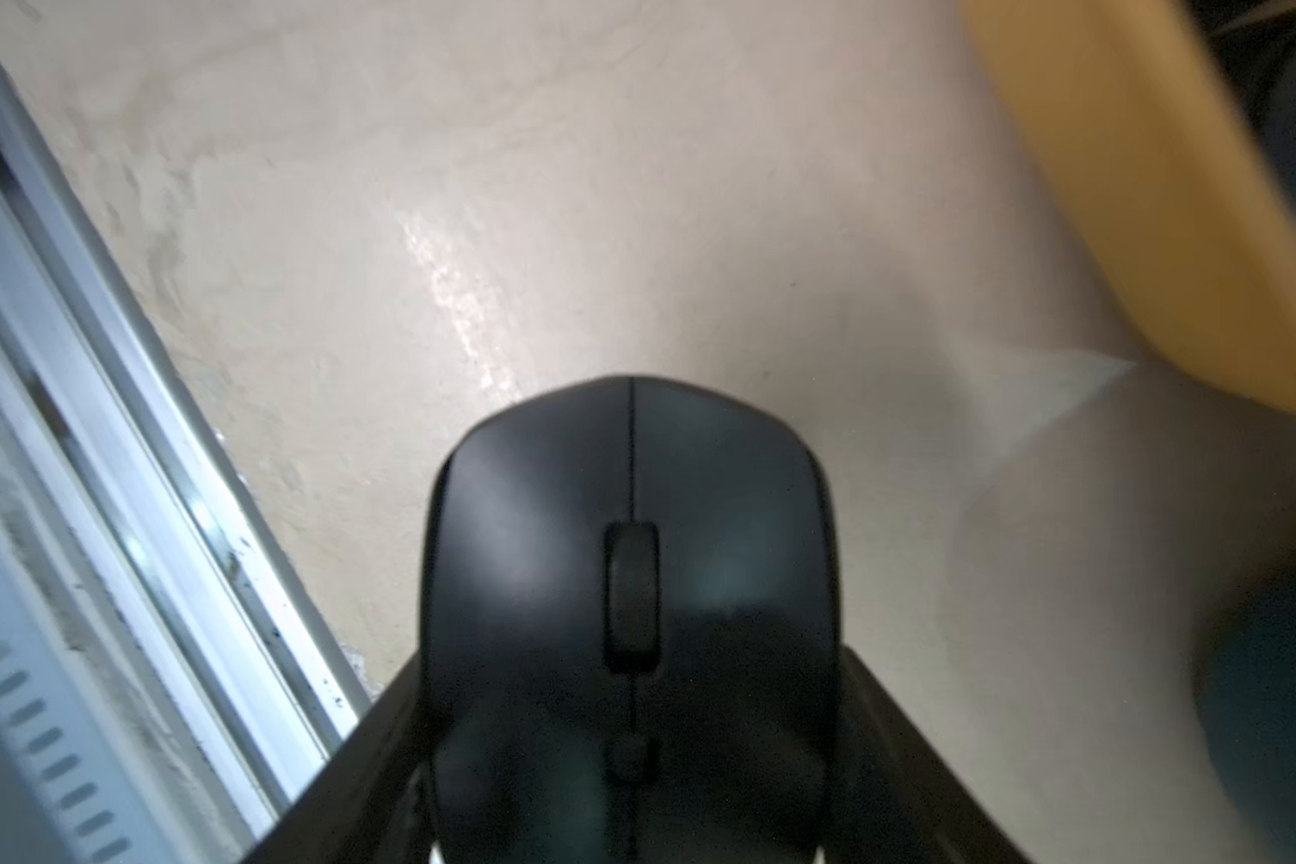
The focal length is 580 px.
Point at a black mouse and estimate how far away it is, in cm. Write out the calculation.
Location: (696, 480)
Edges: (421, 630), (838, 630)
Span in pixels = 838 - 421 = 417 px
Real span ~ 5.5 cm
Distance from the camera = focal length * real span / span in pixels = 580 * 5.5 / 417 = 7.6 cm
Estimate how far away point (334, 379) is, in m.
0.175
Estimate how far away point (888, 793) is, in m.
0.070
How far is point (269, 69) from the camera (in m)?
0.166
